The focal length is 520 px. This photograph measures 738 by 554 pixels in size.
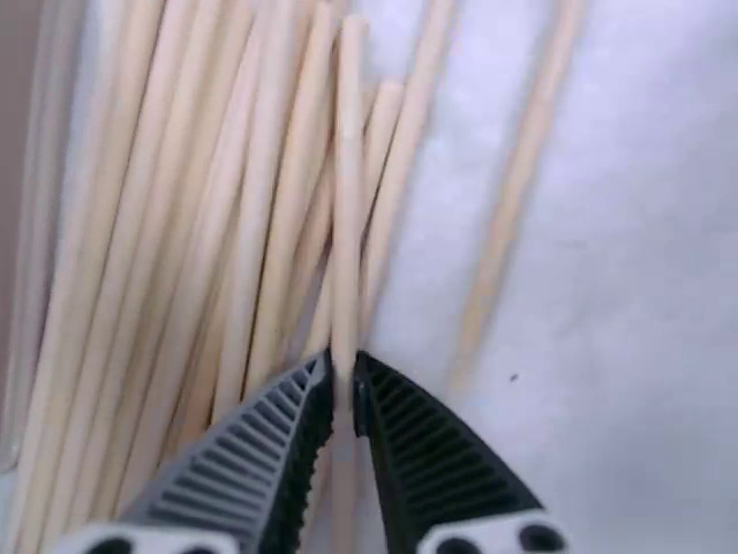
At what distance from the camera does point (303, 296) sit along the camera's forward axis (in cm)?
13.0

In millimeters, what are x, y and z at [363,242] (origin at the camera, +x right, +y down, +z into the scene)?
(-2, -9, 126)

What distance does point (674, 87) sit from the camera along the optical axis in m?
0.110

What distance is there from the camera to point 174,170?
12.1cm

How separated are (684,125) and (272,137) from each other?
0.089m

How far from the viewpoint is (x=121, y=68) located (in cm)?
11.8

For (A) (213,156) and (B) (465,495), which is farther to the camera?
(A) (213,156)

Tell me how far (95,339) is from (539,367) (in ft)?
0.365

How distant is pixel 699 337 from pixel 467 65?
0.081 metres

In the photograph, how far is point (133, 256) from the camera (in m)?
0.126

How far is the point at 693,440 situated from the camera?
0.125m

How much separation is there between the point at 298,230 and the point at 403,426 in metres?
0.051

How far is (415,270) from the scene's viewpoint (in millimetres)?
126

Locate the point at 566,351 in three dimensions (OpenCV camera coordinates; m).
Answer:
(0.047, 0.017, 0.125)

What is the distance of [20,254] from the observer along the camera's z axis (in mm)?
124

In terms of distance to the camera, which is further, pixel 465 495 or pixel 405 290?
pixel 405 290

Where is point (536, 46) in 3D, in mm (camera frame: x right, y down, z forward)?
(36, -50, 112)

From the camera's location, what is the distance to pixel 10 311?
0.127 meters

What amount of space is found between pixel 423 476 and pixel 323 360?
1.55 inches

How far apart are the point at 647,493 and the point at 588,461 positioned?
17mm

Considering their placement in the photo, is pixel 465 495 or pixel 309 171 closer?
pixel 465 495
